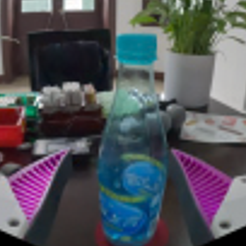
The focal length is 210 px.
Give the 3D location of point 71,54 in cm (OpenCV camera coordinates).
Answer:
(-25.6, -32.9, 97.2)

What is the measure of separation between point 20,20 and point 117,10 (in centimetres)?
165.0

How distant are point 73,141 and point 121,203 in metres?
0.274

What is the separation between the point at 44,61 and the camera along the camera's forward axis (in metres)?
0.946

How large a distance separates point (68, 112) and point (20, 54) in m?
3.335

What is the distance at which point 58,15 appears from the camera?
3049mm

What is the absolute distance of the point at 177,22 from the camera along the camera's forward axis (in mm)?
525

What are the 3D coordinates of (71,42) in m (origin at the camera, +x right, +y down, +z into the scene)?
(-0.268, -0.403, 0.995)

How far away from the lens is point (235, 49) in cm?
111.0

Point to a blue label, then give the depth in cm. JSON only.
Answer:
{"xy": [141, 179], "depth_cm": 13.7}

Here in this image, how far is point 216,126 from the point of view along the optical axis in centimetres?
47.9

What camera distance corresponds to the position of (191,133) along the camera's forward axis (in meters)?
0.454

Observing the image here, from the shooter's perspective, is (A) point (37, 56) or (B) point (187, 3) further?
(A) point (37, 56)

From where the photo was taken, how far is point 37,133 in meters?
0.445

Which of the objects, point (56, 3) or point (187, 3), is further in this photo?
point (56, 3)

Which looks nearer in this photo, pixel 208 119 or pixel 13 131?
pixel 13 131

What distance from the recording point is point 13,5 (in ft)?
8.870

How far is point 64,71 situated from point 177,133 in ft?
2.387
